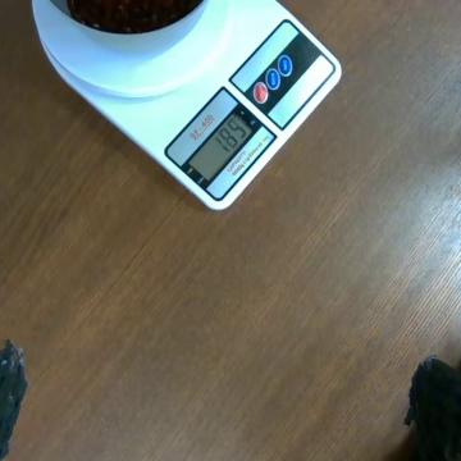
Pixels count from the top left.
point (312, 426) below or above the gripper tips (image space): below
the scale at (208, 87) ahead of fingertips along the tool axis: 10 in
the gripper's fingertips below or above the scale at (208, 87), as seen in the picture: below
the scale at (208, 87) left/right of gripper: left
